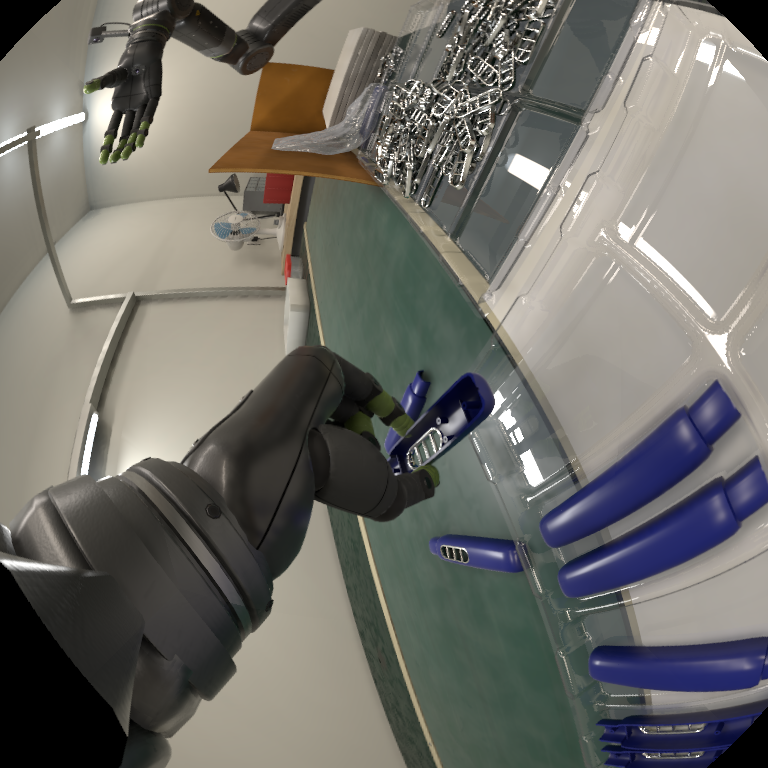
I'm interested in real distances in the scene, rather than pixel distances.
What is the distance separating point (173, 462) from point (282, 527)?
0.036 meters

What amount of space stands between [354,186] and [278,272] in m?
1.093

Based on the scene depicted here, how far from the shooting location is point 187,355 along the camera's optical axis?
0.985m

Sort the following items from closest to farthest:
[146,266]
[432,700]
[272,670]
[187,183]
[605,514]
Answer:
[605,514]
[432,700]
[272,670]
[146,266]
[187,183]

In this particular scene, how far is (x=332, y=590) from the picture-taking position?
678 millimetres

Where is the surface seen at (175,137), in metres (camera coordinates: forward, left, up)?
(1.369, 1.608, 1.901)

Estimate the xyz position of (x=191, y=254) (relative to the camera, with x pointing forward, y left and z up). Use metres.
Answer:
(1.362, 1.090, 0.733)

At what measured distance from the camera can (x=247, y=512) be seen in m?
0.065

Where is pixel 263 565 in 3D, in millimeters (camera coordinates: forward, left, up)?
(63, 31, -46)

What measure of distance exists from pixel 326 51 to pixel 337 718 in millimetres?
3380

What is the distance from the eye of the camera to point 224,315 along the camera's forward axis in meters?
1.161

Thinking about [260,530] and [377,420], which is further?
[377,420]

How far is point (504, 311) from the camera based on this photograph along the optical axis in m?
0.187

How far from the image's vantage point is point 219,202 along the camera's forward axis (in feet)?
6.083

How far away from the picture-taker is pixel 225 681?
0.037 m

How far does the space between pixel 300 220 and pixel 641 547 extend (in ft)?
5.090

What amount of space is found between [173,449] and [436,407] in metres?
0.930

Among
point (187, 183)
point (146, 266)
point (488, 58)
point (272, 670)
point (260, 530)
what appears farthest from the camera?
point (187, 183)

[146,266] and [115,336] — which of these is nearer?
[115,336]

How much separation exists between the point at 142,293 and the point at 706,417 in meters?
1.639

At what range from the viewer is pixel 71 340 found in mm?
811

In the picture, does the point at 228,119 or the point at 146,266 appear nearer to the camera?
the point at 146,266

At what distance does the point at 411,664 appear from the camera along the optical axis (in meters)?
0.329
